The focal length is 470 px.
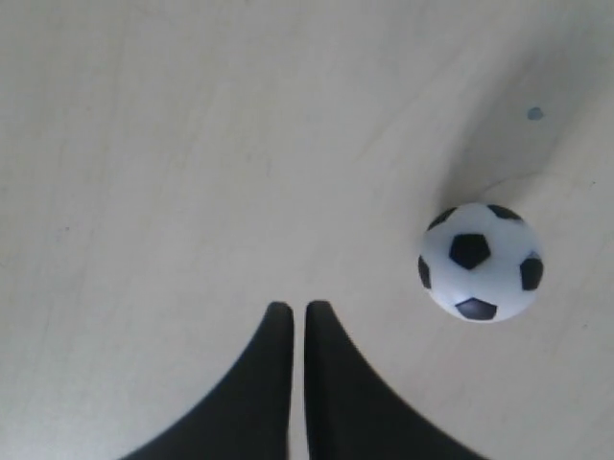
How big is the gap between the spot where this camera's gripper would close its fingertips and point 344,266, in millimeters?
45

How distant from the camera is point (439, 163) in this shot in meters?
0.150

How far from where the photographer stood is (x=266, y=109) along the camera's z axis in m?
0.136

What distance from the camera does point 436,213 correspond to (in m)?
0.157

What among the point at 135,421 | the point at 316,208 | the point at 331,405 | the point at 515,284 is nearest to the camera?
the point at 331,405

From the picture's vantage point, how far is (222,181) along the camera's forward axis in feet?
0.469

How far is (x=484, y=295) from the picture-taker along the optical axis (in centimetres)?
12.6

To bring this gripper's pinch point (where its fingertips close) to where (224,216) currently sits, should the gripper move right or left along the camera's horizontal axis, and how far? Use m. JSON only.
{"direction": "left", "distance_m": 0.025}

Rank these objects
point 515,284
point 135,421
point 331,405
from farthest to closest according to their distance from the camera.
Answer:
1. point 135,421
2. point 515,284
3. point 331,405

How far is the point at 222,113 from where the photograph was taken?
0.135 m

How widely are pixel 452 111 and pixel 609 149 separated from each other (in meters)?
0.057

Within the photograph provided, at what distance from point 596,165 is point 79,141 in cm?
16.1

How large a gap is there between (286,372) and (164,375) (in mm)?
100

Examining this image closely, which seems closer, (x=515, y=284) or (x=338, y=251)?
(x=515, y=284)

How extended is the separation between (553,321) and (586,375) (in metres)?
0.036

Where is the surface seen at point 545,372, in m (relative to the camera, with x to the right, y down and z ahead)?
(0.097, 0.066, 0.194)

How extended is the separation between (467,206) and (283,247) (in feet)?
0.192

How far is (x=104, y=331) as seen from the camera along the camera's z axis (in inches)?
6.19

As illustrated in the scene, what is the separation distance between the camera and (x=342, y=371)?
3.31 inches

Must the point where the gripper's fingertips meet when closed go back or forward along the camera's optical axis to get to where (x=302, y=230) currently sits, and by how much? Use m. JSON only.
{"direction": "forward", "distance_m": 0.033}

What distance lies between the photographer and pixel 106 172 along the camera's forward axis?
0.449 ft

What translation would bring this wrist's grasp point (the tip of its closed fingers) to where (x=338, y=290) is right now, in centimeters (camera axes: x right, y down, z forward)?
(1.2, -0.4, 4.4)

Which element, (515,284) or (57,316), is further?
(57,316)

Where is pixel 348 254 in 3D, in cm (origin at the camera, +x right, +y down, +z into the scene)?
(1.5, 1.5, 15.9)

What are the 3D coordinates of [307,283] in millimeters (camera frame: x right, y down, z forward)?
(1, 25, 161)

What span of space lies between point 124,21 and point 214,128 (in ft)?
0.115

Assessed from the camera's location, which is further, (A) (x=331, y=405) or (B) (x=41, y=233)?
(B) (x=41, y=233)
